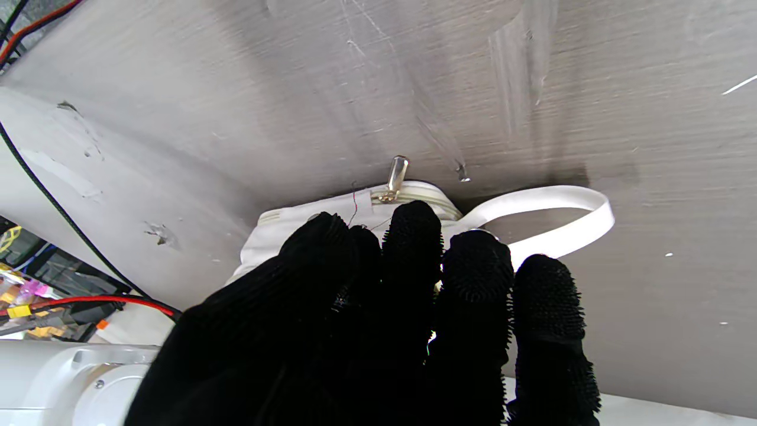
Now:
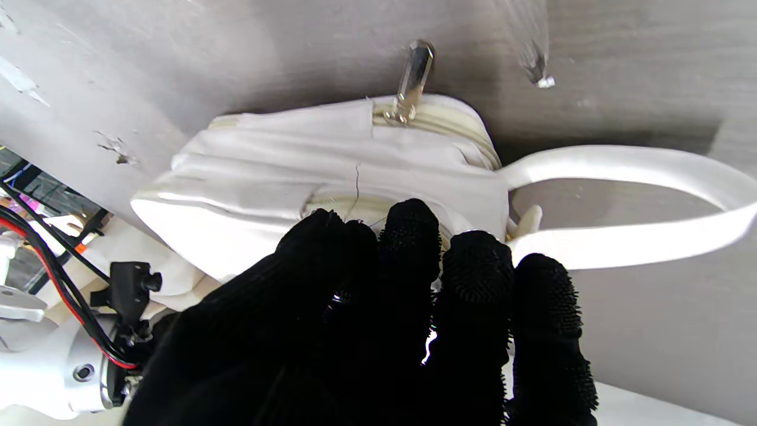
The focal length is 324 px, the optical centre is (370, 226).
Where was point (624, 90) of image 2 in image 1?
[511, 178]
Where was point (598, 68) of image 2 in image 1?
[493, 169]
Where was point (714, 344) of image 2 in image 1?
[653, 337]
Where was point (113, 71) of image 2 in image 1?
[175, 181]
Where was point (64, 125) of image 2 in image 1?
[114, 218]
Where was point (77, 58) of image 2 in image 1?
[147, 174]
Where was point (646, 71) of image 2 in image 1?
[518, 169]
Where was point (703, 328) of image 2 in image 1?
[638, 324]
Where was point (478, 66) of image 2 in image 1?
[427, 170]
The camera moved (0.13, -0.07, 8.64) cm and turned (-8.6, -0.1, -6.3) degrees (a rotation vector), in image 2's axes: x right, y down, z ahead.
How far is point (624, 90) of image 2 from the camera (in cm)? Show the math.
In image 1: (511, 178)
Lens distortion: small
Without the rotation = (511, 178) rotated by (8.6, 0.1, 6.3) degrees = (523, 143)
Shift in x = 523 - 624 = -101 px
Pixels from centre = 523 - 370 = 153 px
Depth = (focal length × move right - pixels from centre × move ahead) / shift = (324 × 0.13 - 153 × 8.64) / (-101) = (42.12 - 1321.92) / (-101) = -1279.8 / (-101) = 12.7 cm
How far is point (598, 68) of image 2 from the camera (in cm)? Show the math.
In image 1: (493, 169)
Lens distortion: small
Without the rotation = (493, 169) rotated by (8.6, 0.1, 6.3) degrees = (506, 132)
Shift in x = 506 - 598 = -92 px
Pixels from centre = 506 - 370 = 136 px
Depth = (focal length × move right - pixels from centre × move ahead) / shift = (324 × 0.13 - 136 × 8.64) / (-92) = (42.12 - 1175.04) / (-92) = -1132.92 / (-92) = 12.3 cm
